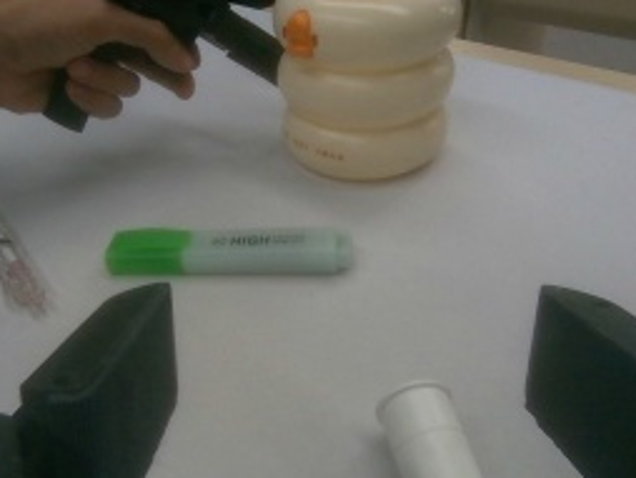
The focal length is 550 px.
In the real world, how wide is the green cap? I need it in mm. -> Probably around 23 mm.
What distance separates the green cap from the camera? I need it in mm. -> Roughly 268 mm from the viewpoint.
Before I go further, how long is the green cap? I need it in mm. -> It's about 39 mm long.
